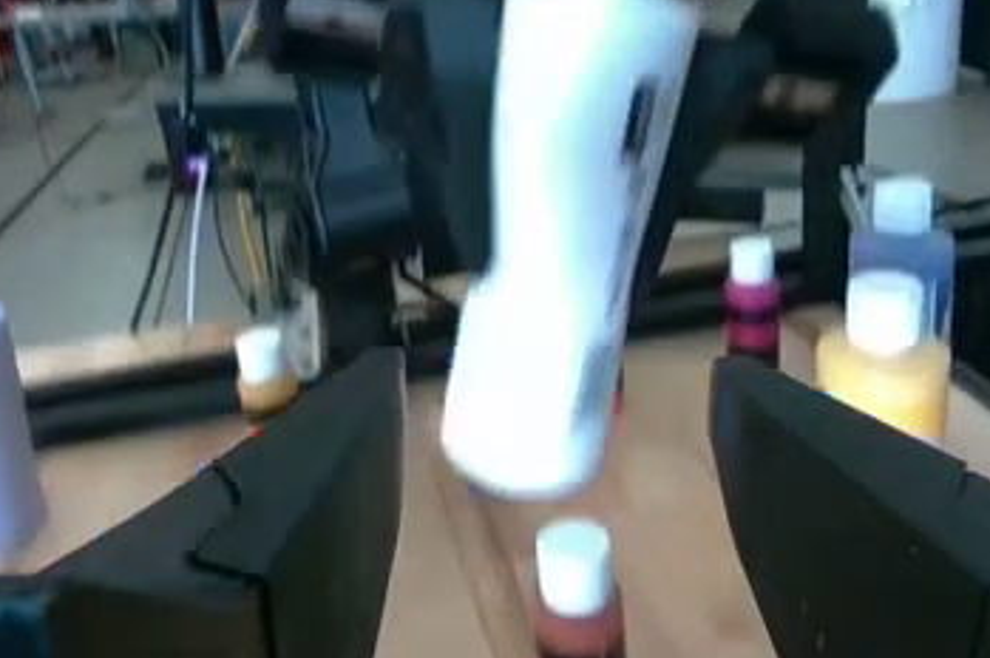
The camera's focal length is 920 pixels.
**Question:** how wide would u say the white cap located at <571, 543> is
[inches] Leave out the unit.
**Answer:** 1.0

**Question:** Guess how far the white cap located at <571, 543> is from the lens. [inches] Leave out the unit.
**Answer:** 12.9

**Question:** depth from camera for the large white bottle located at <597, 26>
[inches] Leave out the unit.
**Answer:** 8.5

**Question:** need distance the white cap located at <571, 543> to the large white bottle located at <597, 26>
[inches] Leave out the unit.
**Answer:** 7.7

